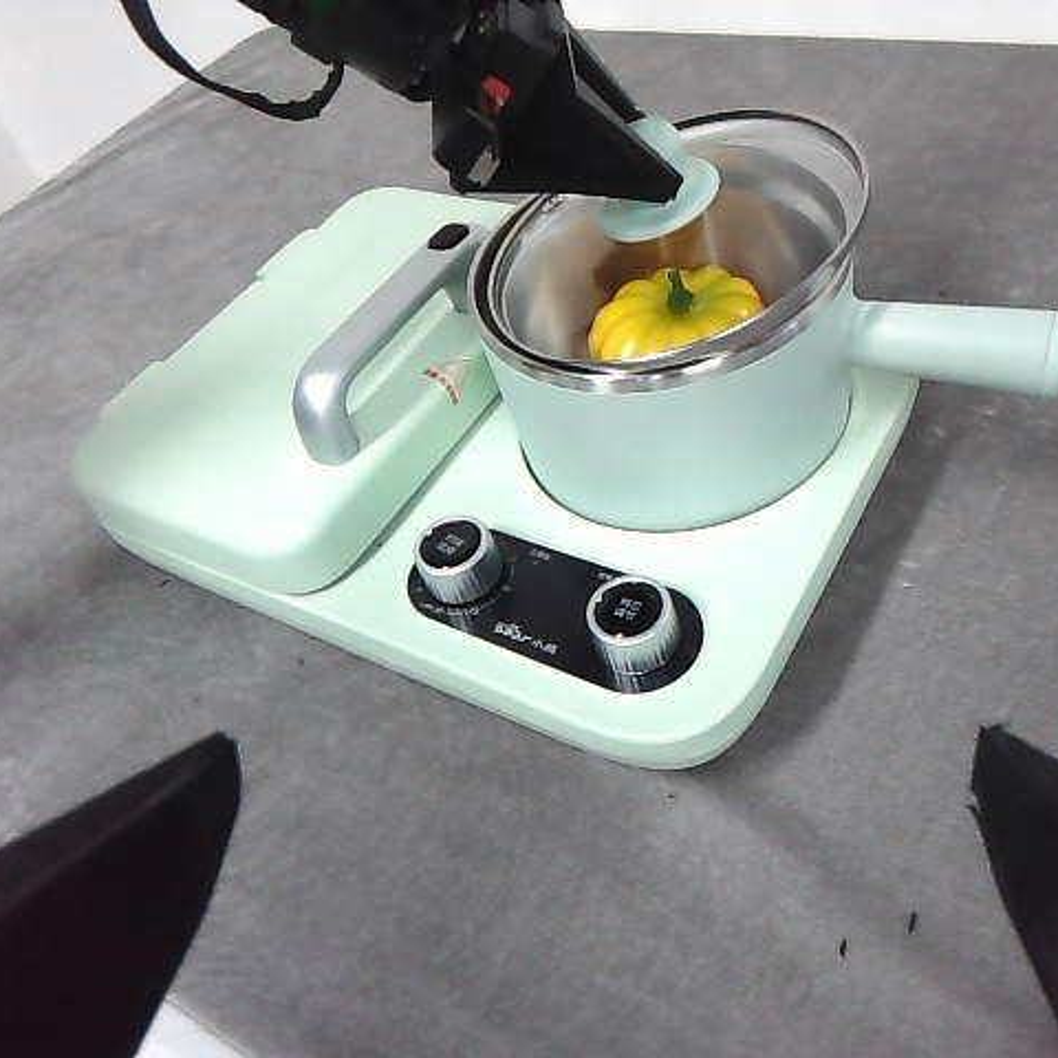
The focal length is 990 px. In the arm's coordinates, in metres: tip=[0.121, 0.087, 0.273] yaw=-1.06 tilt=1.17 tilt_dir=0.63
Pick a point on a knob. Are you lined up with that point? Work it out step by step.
Knob: at (457, 556)
Spot straight below the gripper: below the picture
Error right in the picture ≈ -0.107 m
Error up in the picture ≈ 0.212 m
Picture right, in the arm's axes = (cos(yaw), sin(yaw)) = (cos(-1.06), sin(-1.06)) = (0.489, -0.872)
Picture up, in the arm's axes = (-sin(yaw), cos(yaw)) = (0.872, 0.489)
Move = error right × picture right + error up × picture up = -0.107 × (0.489, -0.872) + 0.212 × (0.872, 0.489) = (0.133, 0.197) m
Target = tip + move = (0.121, 0.087) + (0.133, 0.197) = (0.254, 0.284) m
Length of the move = √(0.133² + 0.197²) = 0.238 m
Lined up (within 0.02 m)? 0.238 ≥ 0.02, so no
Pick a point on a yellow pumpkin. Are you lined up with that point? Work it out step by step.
Yellow pumpkin: at (666, 309)
Spot straight below the gripper: below the picture
Error right in the picture ≈ -0.009 m
Error up in the picture ≈ 0.308 m
Picture right, in the arm's axes = (cos(yaw), sin(yaw)) = (cos(-1.06), sin(-1.06)) = (0.489, -0.872)
Picture up, in the arm's axes = (-sin(yaw), cos(yaw)) = (0.872, 0.489)
Move = error right × picture right + error up × picture up = -0.009 × (0.489, -0.872) + 0.308 × (0.872, 0.489) = (0.264, 0.158) m
Target = tip + move = (0.121, 0.087) + (0.264, 0.158) = (0.385, 0.245) m
Length of the move = √(0.264² + 0.158²) = 0.308 m
Lined up (within 0.02 m)? 0.308 ≥ 0.02, so no
